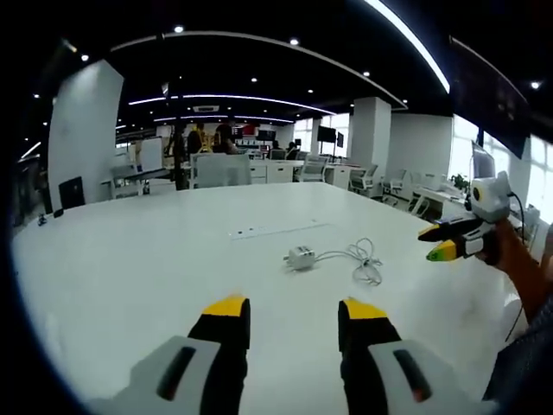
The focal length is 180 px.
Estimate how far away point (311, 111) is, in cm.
541.7
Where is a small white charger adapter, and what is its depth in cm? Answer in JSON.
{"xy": [300, 258], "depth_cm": 31.8}
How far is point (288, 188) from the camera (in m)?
1.00
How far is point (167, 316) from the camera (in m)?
0.18
